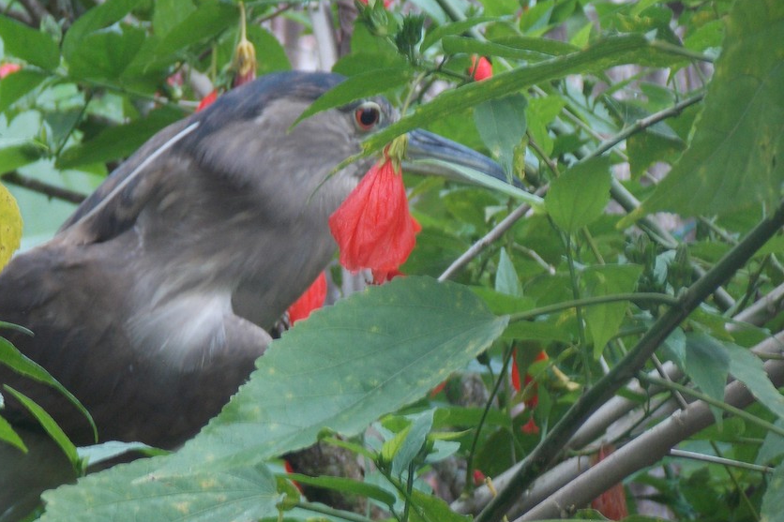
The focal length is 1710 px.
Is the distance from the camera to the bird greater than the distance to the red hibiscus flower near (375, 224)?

Yep

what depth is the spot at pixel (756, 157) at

53.2 centimetres

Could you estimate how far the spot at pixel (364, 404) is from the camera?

55.8 centimetres

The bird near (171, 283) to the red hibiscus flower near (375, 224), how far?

34.3 centimetres

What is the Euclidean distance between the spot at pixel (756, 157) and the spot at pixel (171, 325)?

61.7 centimetres

